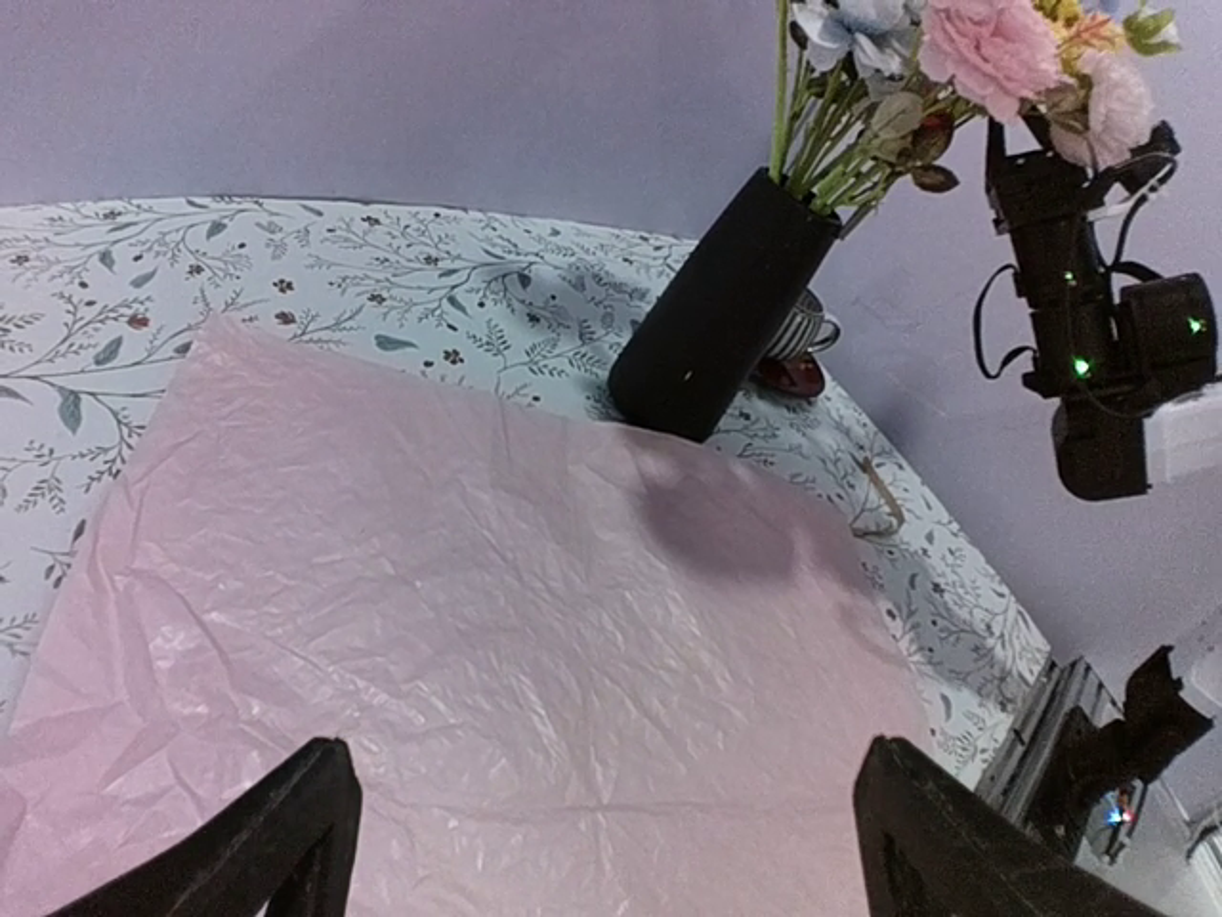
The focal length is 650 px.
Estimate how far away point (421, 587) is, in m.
0.323
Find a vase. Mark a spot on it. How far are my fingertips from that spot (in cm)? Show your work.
Where the fingertips would meet: at (607, 778), depth ~ 9.4 cm
Vase: at (676, 377), depth ~ 46.9 cm
Forward = object depth - fingertip depth = 46.9 - 9.4 = 37.5 cm
Right of the fingertips ~ 5.2 cm
Down from the fingertips ~ -10.4 cm
Total distance = sqrt(forward**2 + right**2 + down**2) = sqrt(37.5**2 + 5.2**2 + (-10.4)**2) = 39.3 cm
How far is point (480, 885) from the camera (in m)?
0.228
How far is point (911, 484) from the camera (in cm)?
66.8
